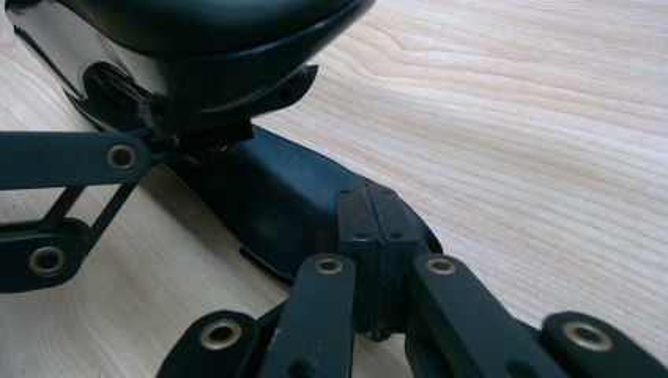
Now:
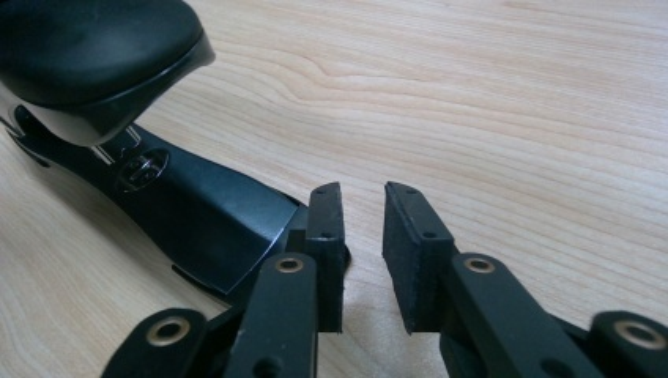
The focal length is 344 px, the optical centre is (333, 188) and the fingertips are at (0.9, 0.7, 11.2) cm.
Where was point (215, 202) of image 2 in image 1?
[286, 182]
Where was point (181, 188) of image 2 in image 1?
[250, 165]
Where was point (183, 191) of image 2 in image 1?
[252, 168]
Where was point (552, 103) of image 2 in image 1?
out of view
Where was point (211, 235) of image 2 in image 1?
[284, 219]
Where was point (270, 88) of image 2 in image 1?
[338, 61]
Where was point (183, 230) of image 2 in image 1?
[253, 212]
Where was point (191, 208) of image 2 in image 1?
[261, 188]
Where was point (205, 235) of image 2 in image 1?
[277, 218]
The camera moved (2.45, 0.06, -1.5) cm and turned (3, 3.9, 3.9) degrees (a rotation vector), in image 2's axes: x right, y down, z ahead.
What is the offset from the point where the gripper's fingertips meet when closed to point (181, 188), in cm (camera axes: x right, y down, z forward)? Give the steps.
Match in image 1: (250, 165)
Lens distortion: small
With the camera's turn undone = (250, 165) rotated by (-3, -3.9, -3.9) degrees = (224, 189)
Parallax in x = 224 - 181 = 43 px
Pixels from centre = 224 - 333 = -109 px
Depth = (focal length · move right - pixels from centre · move ahead) / parallax = (344 · 2.45 - (-109) · (-1.5)) / 43 = (842.8 - 163.5) / 43 = 679.3 / 43 = 15.8 cm
Right of the camera = (x - centre x) · depth / focal length = (181 - 333) · 15.8 / 344 = -7.0 cm
Down from the camera = (y - centre y) · depth / focal length = (188 - 188) · 15.8 / 344 = 0.0 cm
From the fingertips = (right, down, depth) - fingertips = (-7.0, 0.0, 15.8) - (0.9, 0.7, 11.2) = (-7.9, -0.7, 4.6) cm
Between the fingers? no
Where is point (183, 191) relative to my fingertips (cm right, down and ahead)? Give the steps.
Match in image 1: (252, 168)
Lens distortion: small
With the camera's turn undone = (252, 168) rotated by (-3, -3.9, -3.9) degrees = (226, 192)
Parallax in x = 226 - 183 = 43 px
Pixels from centre = 226 - 333 = -107 px
Depth = (focal length · move right - pixels from centre · move ahead) / parallax = (344 · 2.45 - (-107) · (-1.5)) / 43 = (842.8 - 160.5) / 43 = 682.3 / 43 = 15.9 cm
Right of the camera = (x - centre x) · depth / focal length = (183 - 333) · 15.9 / 344 = -6.9 cm
Down from the camera = (y - centre y) · depth / focal length = (191 - 188) · 15.9 / 344 = 0.1 cm
From the fingertips = (right, down, depth) - fingertips = (-6.9, 0.1, 15.9) - (0.9, 0.7, 11.2) = (-7.8, -0.6, 4.7) cm
Between the fingers? no
